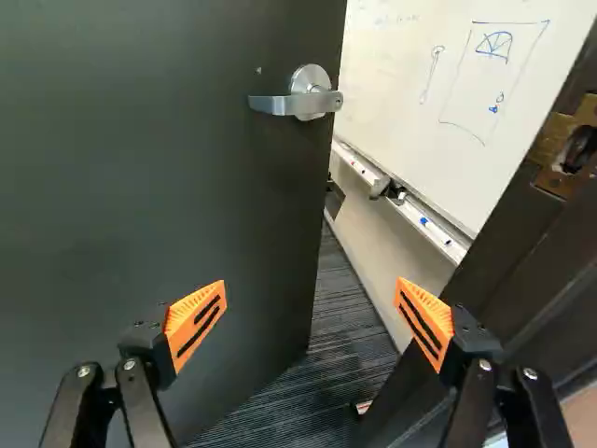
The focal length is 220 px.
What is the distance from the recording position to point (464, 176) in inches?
21.81

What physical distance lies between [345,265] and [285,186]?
42.20 inches

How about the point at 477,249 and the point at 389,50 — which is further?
the point at 389,50

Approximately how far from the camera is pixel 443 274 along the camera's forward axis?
73.4 cm

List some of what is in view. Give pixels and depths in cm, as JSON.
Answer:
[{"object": "dark door", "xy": [187, 205], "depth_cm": 33.4}, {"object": "whiteboard", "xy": [401, 93], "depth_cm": 71.4}]

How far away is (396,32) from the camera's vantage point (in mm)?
692

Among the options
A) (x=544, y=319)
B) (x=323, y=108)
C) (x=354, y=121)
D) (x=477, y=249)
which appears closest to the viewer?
(x=544, y=319)

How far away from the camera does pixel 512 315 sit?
0.19 m

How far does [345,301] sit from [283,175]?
0.96 meters

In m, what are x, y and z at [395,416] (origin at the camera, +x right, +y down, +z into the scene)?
(0.163, 0.331, 0.396)

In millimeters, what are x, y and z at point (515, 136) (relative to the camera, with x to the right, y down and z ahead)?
(425, -196, 440)

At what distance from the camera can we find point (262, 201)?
41.5cm

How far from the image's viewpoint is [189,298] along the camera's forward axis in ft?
0.48

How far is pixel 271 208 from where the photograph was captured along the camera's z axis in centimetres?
43.7

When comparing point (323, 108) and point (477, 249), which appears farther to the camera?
point (323, 108)

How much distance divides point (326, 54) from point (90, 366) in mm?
441

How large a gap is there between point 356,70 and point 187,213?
960 mm

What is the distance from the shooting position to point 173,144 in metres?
0.29
